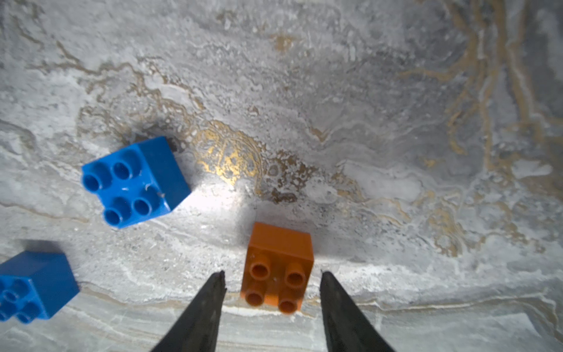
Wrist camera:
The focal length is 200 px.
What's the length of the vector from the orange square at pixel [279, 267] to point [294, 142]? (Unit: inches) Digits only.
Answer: 2.2
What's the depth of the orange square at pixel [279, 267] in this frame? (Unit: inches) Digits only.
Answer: 3.7
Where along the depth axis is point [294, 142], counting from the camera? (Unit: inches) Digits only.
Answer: 3.8
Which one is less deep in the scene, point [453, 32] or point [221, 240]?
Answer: point [453, 32]
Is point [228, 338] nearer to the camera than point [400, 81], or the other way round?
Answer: point [400, 81]
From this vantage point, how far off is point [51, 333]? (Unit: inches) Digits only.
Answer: 5.9
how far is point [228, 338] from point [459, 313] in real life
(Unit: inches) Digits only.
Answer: 5.8
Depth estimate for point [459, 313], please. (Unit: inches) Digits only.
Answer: 4.6
